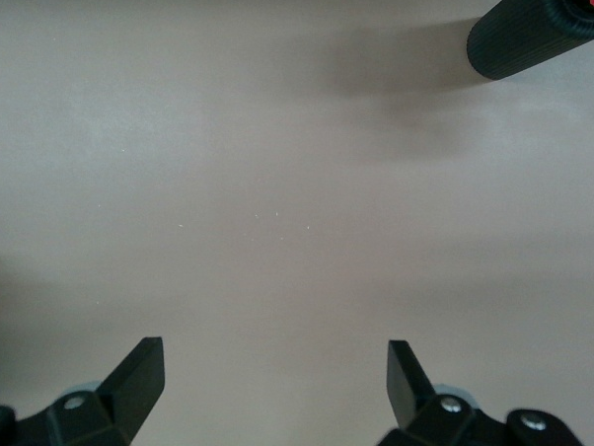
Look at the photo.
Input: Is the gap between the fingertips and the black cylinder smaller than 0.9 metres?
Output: yep
